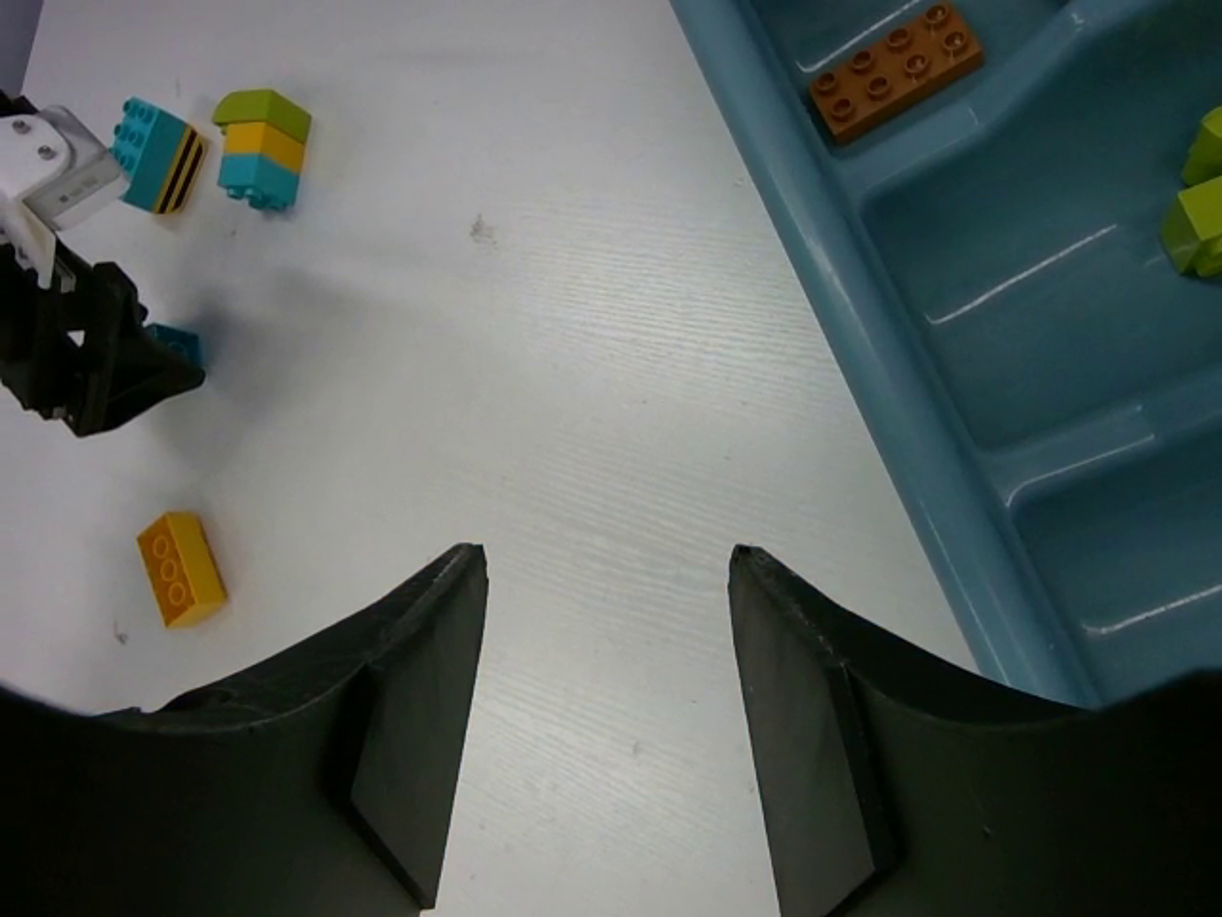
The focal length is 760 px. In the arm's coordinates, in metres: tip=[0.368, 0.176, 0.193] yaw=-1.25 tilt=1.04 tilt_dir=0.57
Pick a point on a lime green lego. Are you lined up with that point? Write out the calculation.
Lime green lego: at (252, 106)
Where the gripper would land if lowered vertically: (784, 557)
Offset right in the image ≈ -0.293 m
Offset up in the image ≈ 0.264 m
Image right, in the arm's axes = (cos(yaw), sin(yaw)) = (cos(-1.25), sin(-1.25)) = (0.315, -0.949)
Image up, in the arm's axes = (-sin(yaw), cos(yaw)) = (0.949, 0.315)
Move = offset right · image right + offset up · image up = -0.293 · (0.315, -0.949) + 0.264 · (0.949, 0.315) = (0.158, 0.361) m
Target = tip + move = (0.368, 0.176) + (0.158, 0.361) = (0.526, 0.537) m
Length of the move = √(0.158² + 0.361²) = 0.394 m
Lined up (within 0.02 m)? 0.394 ≥ 0.02, so no
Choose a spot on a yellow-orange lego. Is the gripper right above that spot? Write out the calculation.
Yellow-orange lego: at (180, 568)
Where the gripper would land if lowered vertically: (784, 557)
Offset right in the image ≈ -0.350 m
Offset up in the image ≈ -0.007 m
Image right, in the arm's axes = (cos(yaw), sin(yaw)) = (cos(-1.25), sin(-1.25)) = (0.315, -0.949)
Image up, in the arm's axes = (-sin(yaw), cos(yaw)) = (0.949, 0.315)
Move = offset right · image right + offset up · image up = -0.350 · (0.315, -0.949) + (-0.007) · (0.949, 0.315) = (-0.117, 0.330) m
Target = tip + move = (0.368, 0.176) + (-0.117, 0.330) = (0.251, 0.506) m
Length of the move = √((-0.117)² + 0.330²) = 0.350 m
Lined up (within 0.02 m)? 0.350 ≥ 0.02, so no
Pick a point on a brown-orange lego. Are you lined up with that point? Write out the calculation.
Brown-orange lego: at (923, 56)
Where the gripper would land if lowered vertically: (784, 557)
Offset right in the image ≈ 0.067 m
Offset up in the image ≈ 0.200 m
Image right, in the arm's axes = (cos(yaw), sin(yaw)) = (cos(-1.25), sin(-1.25)) = (0.315, -0.949)
Image up, in the arm's axes = (-sin(yaw), cos(yaw)) = (0.949, 0.315)
Move = offset right · image right + offset up · image up = 0.067 · (0.315, -0.949) + 0.200 · (0.949, 0.315) = (0.211, -0.001) m
Target = tip + move = (0.368, 0.176) + (0.211, -0.001) = (0.579, 0.175) m
Length of the move = √(0.211² + (-0.001)²) = 0.211 m
Lined up (within 0.02 m)? 0.211 ≥ 0.02, so no
